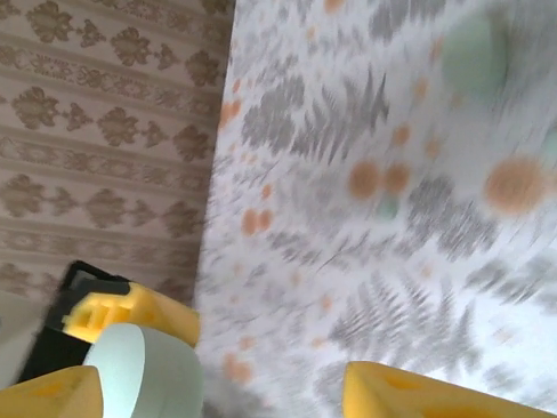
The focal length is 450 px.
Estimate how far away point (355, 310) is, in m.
0.426
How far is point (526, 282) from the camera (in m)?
0.292
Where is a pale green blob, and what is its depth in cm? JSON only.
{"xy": [473, 56], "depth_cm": 32.3}
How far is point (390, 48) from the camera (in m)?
0.432
